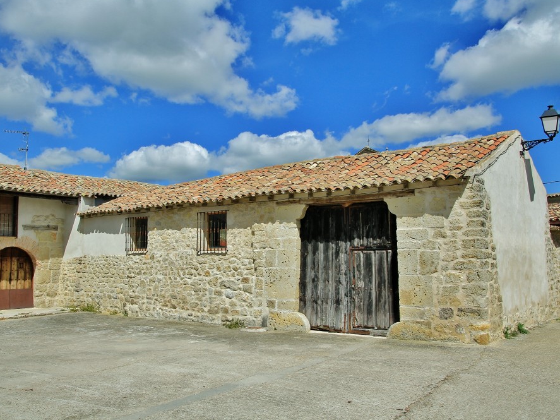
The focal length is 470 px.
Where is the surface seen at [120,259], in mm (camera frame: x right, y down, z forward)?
(-4431, 1372, 12853)

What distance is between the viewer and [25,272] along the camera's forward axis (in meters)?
14.1

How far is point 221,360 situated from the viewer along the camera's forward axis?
22.0ft

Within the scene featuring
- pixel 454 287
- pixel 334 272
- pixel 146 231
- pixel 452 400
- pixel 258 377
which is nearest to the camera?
pixel 452 400

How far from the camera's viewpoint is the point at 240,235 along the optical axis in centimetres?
1013

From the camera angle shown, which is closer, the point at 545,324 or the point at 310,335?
the point at 310,335

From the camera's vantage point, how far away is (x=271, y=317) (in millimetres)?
9526

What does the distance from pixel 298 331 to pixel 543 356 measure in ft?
13.8

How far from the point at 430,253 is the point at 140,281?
7678 mm

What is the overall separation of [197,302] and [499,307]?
6271 mm

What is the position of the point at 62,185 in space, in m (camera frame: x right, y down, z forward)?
(-6.98, -0.79, 14.78)

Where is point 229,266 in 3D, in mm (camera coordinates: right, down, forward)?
(-1114, 1251, 10224)

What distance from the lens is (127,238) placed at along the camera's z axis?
1291cm

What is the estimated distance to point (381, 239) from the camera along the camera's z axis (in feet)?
28.3

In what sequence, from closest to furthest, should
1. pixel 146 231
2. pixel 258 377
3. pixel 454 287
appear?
pixel 258 377 < pixel 454 287 < pixel 146 231

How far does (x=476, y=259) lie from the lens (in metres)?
7.52

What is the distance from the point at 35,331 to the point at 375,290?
7402 mm

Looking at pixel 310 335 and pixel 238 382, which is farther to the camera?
pixel 310 335

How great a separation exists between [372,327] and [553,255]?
6246 mm

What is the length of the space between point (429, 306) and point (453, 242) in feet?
3.70

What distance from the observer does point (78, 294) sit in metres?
14.1

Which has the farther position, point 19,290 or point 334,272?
point 19,290

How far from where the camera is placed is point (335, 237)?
914 cm
